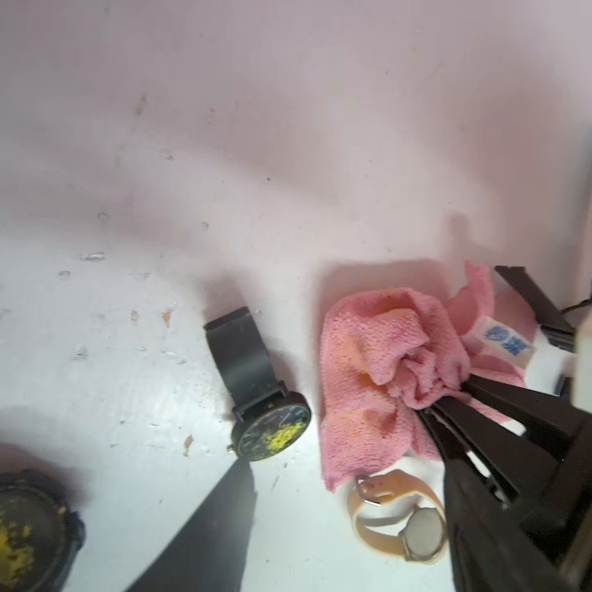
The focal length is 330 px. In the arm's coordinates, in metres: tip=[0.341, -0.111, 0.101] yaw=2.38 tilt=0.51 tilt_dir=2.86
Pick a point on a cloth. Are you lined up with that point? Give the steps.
Cloth: at (401, 346)
Where the gripper would land: (271, 357)
Offset right in the image: about 0.061 m
Offset up in the image: about 0.004 m
Image right, in the arm's axes = (cos(yaw), sin(yaw)) = (cos(2.38), sin(2.38)) = (-0.724, 0.690)
Image up, in the arm's axes = (-sin(yaw), cos(yaw)) = (-0.690, -0.724)
Move = offset right * image right + offset up * image up = 0.061 * (-0.724, 0.690) + 0.004 * (-0.690, -0.724) = (-0.047, 0.039) m
Goal = tip + move = (0.341, -0.111) + (-0.047, 0.039) = (0.294, -0.072) m
Length of the move = sqrt((-0.047)^2 + 0.039^2) = 0.061 m
Lined up (within 0.02 m)? 0.061 >= 0.02, so no
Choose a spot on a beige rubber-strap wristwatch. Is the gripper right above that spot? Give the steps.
Beige rubber-strap wristwatch: at (421, 545)
Where the gripper would land: (271, 357)
Offset right in the image: about 0.093 m
Offset up in the image: about -0.147 m
Image right, in the arm's axes = (cos(yaw), sin(yaw)) = (cos(2.38), sin(2.38)) = (-0.724, 0.690)
Image up, in the arm's axes = (-sin(yaw), cos(yaw)) = (-0.690, -0.724)
Move = offset right * image right + offset up * image up = 0.093 * (-0.724, 0.690) + (-0.147) * (-0.690, -0.724) = (0.034, 0.171) m
Goal = tip + move = (0.341, -0.111) + (0.034, 0.171) = (0.375, 0.060) m
Length of the move = sqrt(0.034^2 + 0.171^2) = 0.174 m
Lined up (within 0.02 m)? 0.174 >= 0.02, so no
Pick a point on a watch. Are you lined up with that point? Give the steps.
Watch: at (273, 412)
Where the gripper would land: (271, 357)
Offset right in the image: about -0.005 m
Offset up in the image: about -0.018 m
Image right, in the arm's axes = (cos(yaw), sin(yaw)) = (cos(2.38), sin(2.38)) = (-0.724, 0.690)
Image up, in the arm's axes = (-sin(yaw), cos(yaw)) = (-0.690, -0.724)
Move = offset right * image right + offset up * image up = -0.005 * (-0.724, 0.690) + (-0.018) * (-0.690, -0.724) = (0.016, 0.010) m
Goal = tip + move = (0.341, -0.111) + (0.016, 0.010) = (0.357, -0.101) m
Length of the move = sqrt(0.016^2 + 0.010^2) = 0.019 m
Lined up (within 0.02 m)? 0.019 < 0.02, so yes
